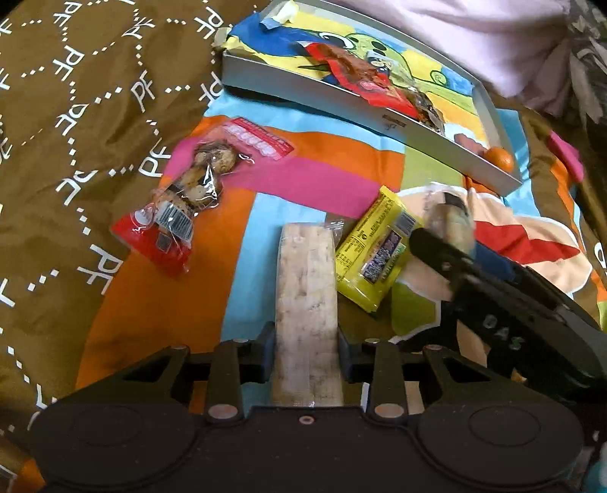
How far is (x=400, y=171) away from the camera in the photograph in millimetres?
255

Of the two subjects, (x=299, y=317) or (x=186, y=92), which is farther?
(x=186, y=92)

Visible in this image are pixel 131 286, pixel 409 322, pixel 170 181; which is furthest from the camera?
pixel 409 322

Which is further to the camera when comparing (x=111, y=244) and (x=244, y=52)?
(x=244, y=52)

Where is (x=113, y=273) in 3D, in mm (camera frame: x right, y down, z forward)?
(-115, 7, 141)

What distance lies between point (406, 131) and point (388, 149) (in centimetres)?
2.6

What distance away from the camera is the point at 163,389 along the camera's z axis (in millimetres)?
65

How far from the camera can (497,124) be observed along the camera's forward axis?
31.2 centimetres

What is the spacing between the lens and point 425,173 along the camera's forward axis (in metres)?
0.260

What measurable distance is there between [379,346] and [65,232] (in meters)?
0.182

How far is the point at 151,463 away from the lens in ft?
0.127

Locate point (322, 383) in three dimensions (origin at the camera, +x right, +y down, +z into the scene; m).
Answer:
(0.007, 0.056, 0.122)

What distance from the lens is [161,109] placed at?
0.615 ft

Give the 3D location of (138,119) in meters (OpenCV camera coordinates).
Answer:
(-0.129, -0.109, 0.169)

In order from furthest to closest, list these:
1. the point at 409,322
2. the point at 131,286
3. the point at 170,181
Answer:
the point at 409,322, the point at 170,181, the point at 131,286

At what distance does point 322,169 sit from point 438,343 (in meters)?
0.171

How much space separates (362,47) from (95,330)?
439 mm

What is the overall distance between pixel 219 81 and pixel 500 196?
0.345 m

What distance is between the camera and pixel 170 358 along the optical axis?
0.275 ft

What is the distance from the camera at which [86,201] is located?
0.461 ft

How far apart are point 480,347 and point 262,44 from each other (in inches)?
15.07

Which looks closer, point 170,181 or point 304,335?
point 304,335

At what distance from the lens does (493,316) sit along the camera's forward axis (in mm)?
101
